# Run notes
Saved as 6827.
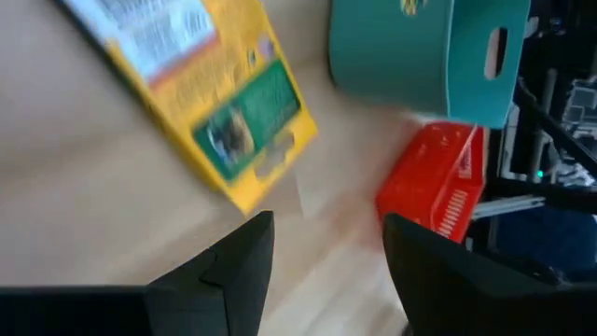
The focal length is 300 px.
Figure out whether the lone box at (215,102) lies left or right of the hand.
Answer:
left
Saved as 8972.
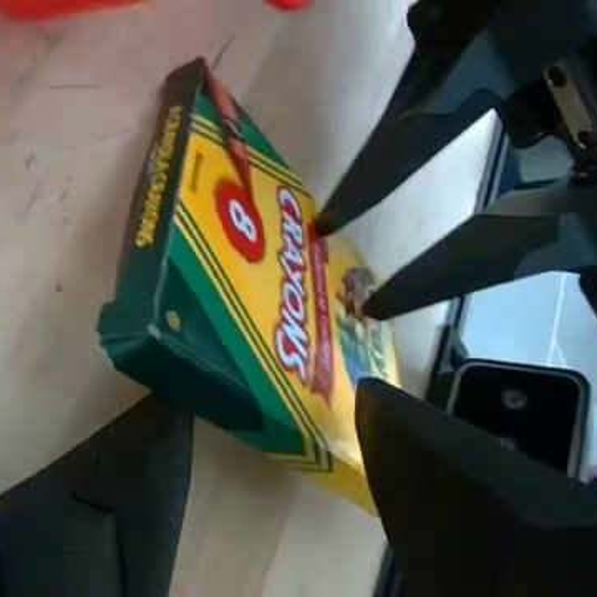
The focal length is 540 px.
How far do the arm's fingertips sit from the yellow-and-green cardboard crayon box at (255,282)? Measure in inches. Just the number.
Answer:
0.9
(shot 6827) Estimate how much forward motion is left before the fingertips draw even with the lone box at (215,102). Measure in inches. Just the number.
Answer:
1.4
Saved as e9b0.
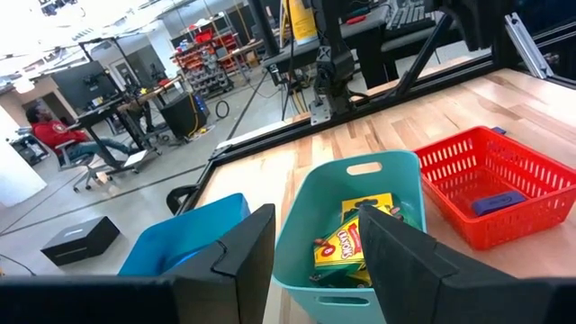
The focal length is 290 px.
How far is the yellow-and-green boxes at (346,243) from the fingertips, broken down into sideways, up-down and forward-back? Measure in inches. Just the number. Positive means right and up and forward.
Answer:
[+2.0, -5.1, +6.6]
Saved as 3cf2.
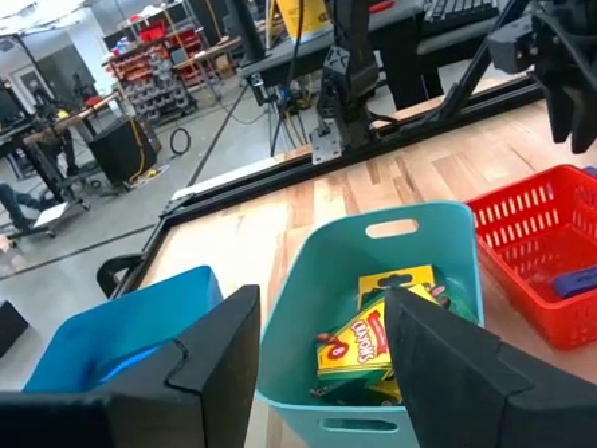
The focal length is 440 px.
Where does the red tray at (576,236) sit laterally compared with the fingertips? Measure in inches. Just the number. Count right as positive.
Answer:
+9.5
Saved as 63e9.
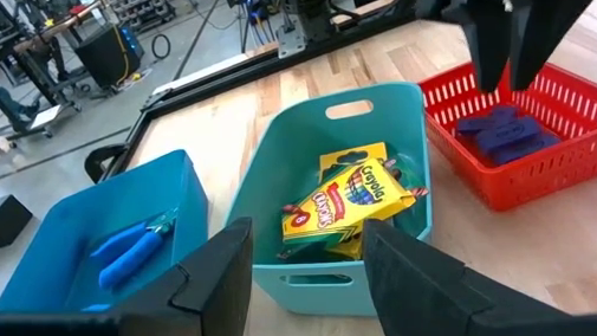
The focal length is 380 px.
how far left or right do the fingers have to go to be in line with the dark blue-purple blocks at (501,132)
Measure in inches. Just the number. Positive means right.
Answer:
+7.3
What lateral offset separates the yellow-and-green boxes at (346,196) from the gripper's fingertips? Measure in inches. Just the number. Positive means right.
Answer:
+1.9
